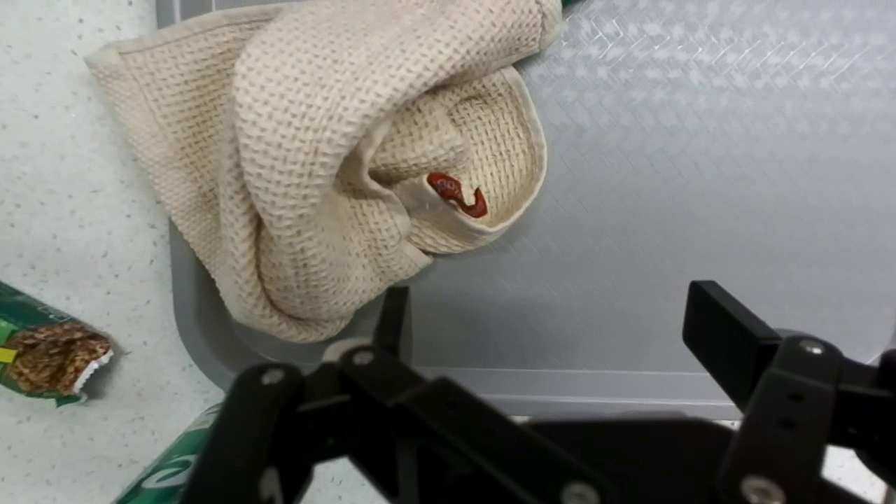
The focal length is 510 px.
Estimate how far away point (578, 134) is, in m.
0.266
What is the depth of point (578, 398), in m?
0.277
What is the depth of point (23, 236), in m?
0.272
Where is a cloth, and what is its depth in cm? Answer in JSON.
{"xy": [325, 116], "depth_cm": 17.7}
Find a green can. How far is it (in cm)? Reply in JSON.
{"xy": [172, 474], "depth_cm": 21.5}
